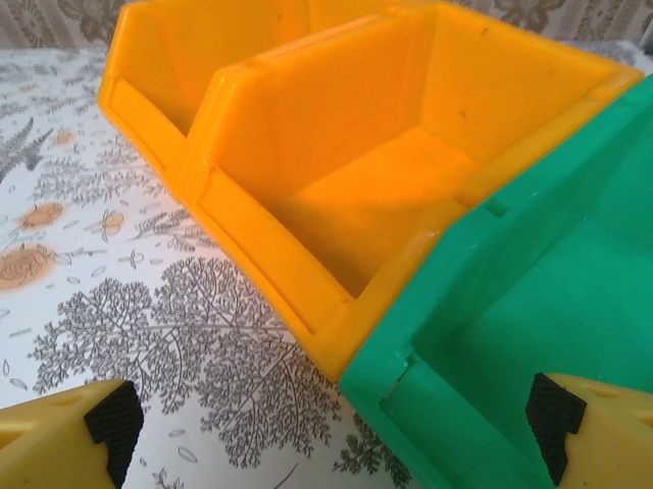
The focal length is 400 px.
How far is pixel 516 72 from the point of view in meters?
0.20

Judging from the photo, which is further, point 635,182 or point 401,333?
point 635,182

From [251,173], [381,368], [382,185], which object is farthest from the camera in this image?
[382,185]

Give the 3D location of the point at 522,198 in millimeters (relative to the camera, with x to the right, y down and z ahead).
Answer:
(64, -15, 132)

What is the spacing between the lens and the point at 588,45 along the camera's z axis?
35.9 centimetres

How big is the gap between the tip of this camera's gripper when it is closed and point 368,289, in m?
0.05

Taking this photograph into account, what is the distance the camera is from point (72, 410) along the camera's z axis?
0.242ft

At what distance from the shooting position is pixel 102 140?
28.2cm

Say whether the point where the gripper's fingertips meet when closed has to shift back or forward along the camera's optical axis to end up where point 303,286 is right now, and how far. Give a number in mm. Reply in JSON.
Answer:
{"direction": "forward", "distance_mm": 55}

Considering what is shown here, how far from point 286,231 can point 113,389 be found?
9.1 cm

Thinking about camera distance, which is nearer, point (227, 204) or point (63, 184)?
point (227, 204)

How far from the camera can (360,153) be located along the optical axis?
25.3cm

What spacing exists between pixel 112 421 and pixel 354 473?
94 millimetres

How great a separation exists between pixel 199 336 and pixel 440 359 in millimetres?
107

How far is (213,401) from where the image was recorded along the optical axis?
0.529 ft

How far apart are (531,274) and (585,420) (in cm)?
13.3

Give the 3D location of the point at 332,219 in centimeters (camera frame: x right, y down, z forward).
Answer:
(0.1, -1.4, 22.3)

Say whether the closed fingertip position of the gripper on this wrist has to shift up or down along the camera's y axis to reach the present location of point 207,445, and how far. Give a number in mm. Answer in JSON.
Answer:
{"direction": "down", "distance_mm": 41}

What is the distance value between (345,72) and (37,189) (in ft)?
0.67

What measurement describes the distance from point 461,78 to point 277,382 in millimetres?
195

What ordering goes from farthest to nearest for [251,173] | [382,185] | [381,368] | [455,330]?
[382,185] > [251,173] > [455,330] > [381,368]

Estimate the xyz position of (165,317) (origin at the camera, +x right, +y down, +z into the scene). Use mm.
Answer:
(-77, 35, 187)

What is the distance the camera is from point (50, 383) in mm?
168

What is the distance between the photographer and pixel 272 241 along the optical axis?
6.30 inches

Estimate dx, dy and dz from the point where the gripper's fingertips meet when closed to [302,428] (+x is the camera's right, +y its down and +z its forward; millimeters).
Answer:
(-12, 36, 61)

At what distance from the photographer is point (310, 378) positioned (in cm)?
16.7

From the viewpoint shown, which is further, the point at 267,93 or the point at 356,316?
the point at 267,93
